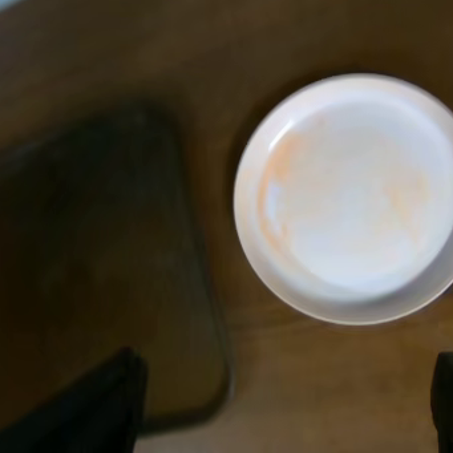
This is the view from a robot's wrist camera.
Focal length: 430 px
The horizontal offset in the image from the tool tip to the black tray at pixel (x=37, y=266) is 0.257 m left.
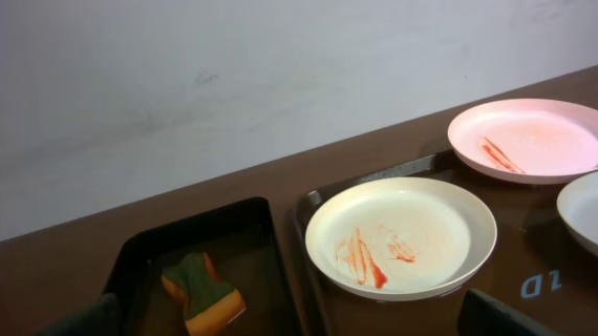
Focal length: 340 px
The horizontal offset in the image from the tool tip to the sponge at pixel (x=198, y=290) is 0.090 m left.
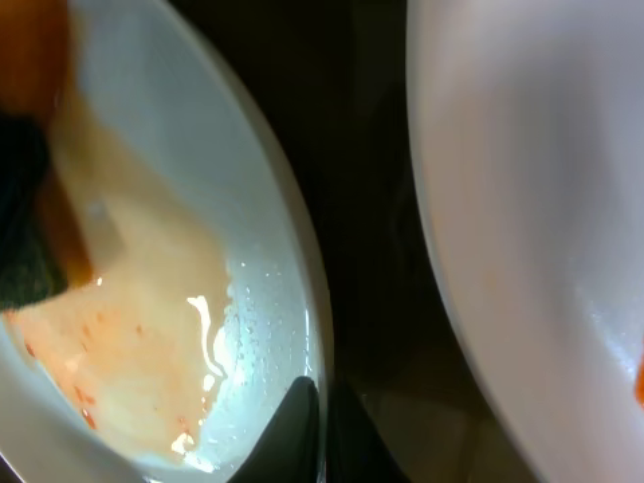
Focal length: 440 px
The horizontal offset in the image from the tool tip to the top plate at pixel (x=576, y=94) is 0.035 m right.
